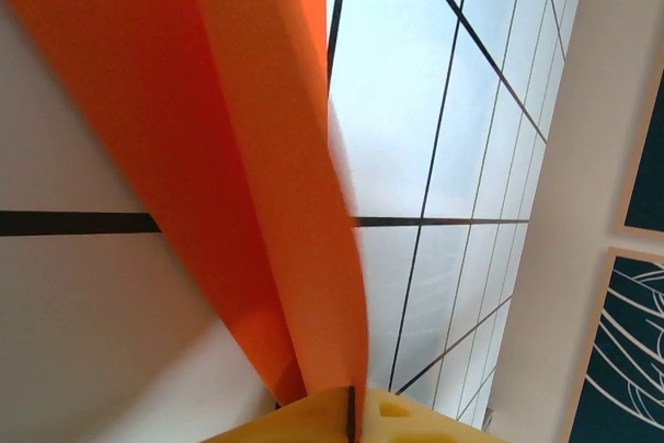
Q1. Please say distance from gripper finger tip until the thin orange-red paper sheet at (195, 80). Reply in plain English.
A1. The gap from the gripper tips to the thin orange-red paper sheet at (195, 80) is around 7 centimetres.

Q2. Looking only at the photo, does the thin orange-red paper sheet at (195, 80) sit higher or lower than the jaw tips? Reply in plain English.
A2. In the photo, the thin orange-red paper sheet at (195, 80) appears higher than the jaw tips.

